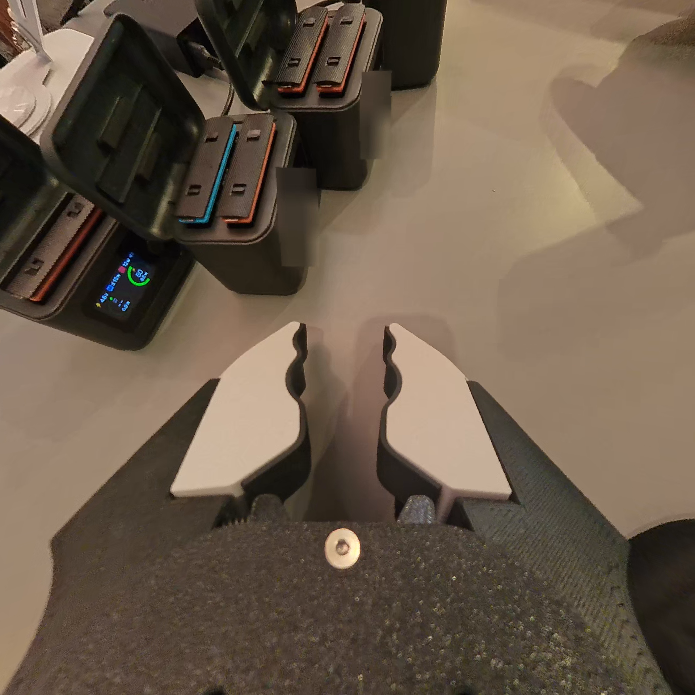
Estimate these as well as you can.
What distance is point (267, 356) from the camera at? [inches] Approximately 4.0 in.
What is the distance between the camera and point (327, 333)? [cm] About 15.6 cm.
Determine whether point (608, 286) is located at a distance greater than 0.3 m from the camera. no
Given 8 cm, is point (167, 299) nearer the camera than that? no
